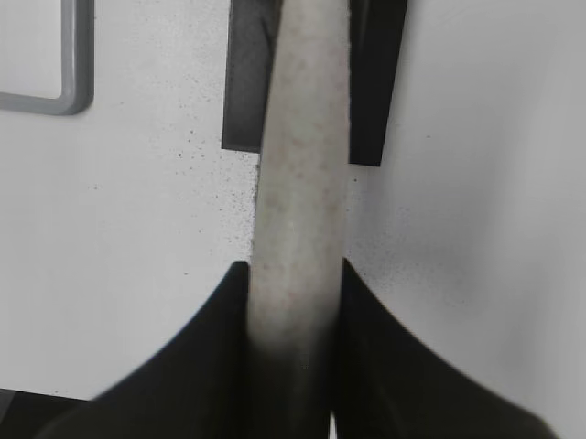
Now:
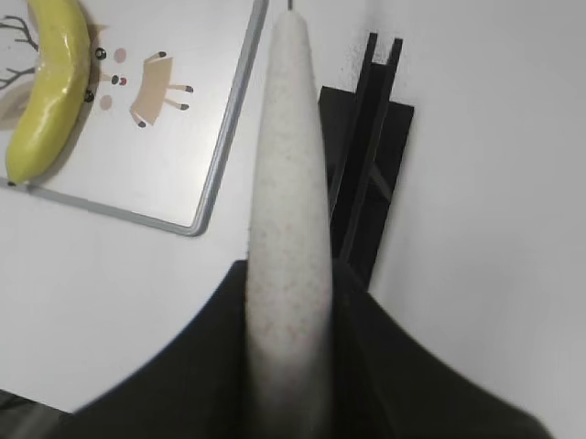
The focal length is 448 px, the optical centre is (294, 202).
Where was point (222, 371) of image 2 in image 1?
on the gripper
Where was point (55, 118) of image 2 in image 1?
out of view
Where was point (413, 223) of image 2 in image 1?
[457, 46]
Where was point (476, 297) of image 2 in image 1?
[558, 163]
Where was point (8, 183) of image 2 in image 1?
out of view
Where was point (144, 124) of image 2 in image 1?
out of view
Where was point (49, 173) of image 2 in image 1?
out of view
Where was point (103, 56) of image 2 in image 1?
out of view
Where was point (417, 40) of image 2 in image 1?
out of view
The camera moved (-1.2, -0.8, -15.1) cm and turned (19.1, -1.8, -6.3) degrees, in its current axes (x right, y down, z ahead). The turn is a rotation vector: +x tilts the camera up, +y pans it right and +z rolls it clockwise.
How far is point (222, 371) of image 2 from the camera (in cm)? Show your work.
Same point in image 1: it moves with the camera, so can't triangulate
Depth ≈ 7.1 cm
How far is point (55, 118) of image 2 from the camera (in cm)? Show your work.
Same point in image 1: out of view, so can't triangulate
Depth ≈ 35.2 cm
